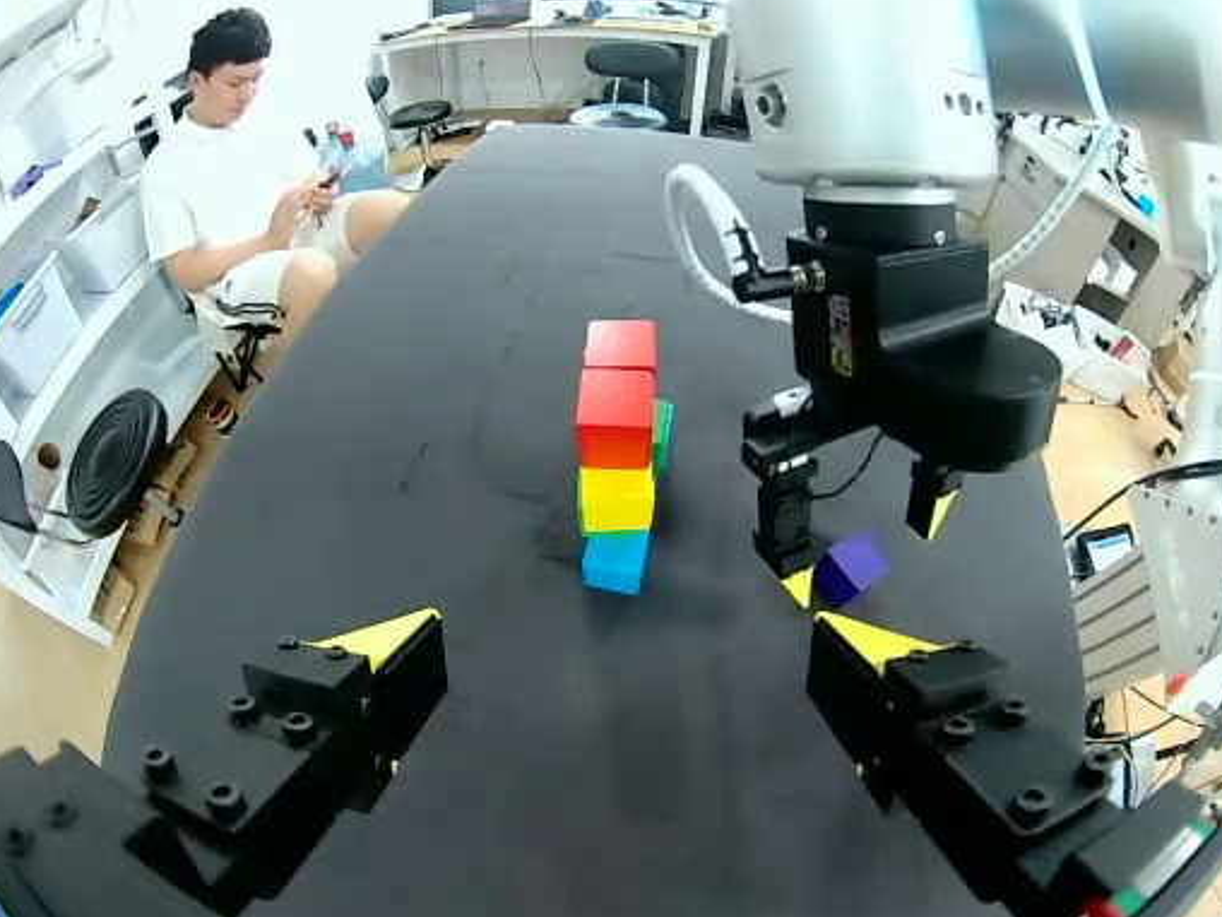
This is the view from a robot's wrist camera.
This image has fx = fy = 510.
Q1. In the picture, does the path from the red cube seen at (614,412) to the purple cube seen at (855,566) go down or up?
Options: down | up
A1. down

Q2. Pick the yellow cube seen at (614,494) as your reference: is the purple cube seen at (855,566) to the left or to the right in the frame?
Options: left | right
A2. right

Q3. Which horizontal direction in the frame leads the red cube seen at (614,412) to the purple cube seen at (855,566)?
Options: right | left
A3. right

Q4. Can you tell me if the red cube seen at (614,412) is narrow enough for a gripper that opens to 2 cm?
Options: No | Yes
A4. No

Q5. Is the yellow cube seen at (614,494) too wide to fit between gripper fingers that open to 5.7 cm?
Options: No | Yes
A5. No

